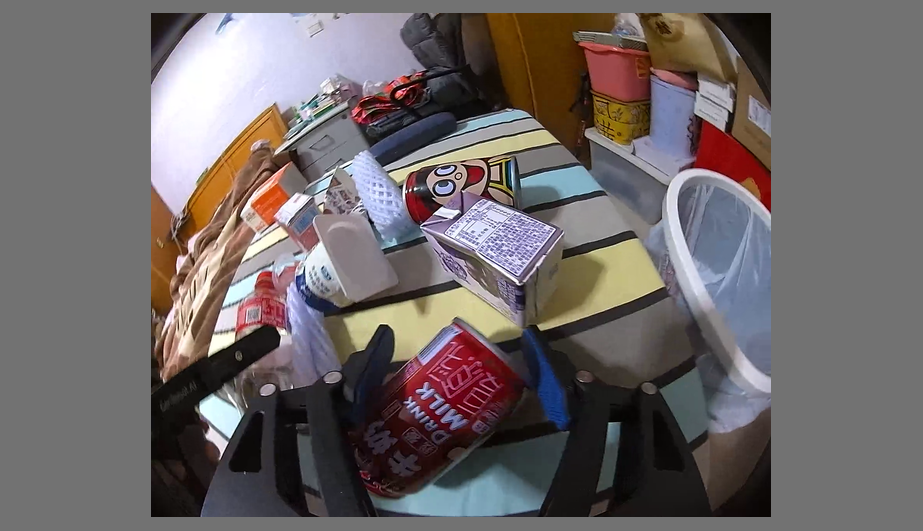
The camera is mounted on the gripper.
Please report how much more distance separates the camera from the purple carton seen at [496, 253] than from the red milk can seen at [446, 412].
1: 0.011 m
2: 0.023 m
2
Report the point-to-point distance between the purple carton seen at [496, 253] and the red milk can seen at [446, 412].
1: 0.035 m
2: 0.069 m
2
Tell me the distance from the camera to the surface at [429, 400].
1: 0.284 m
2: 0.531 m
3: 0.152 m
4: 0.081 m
4
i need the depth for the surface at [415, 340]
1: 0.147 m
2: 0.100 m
1
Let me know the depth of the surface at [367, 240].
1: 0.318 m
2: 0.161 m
2
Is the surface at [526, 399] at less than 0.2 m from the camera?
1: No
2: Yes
2
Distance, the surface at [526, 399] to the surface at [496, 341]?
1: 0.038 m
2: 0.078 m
1
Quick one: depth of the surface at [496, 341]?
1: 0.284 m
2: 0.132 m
2
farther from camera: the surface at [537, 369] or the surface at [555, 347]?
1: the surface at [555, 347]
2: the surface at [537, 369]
1
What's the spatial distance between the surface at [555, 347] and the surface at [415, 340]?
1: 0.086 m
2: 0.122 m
1
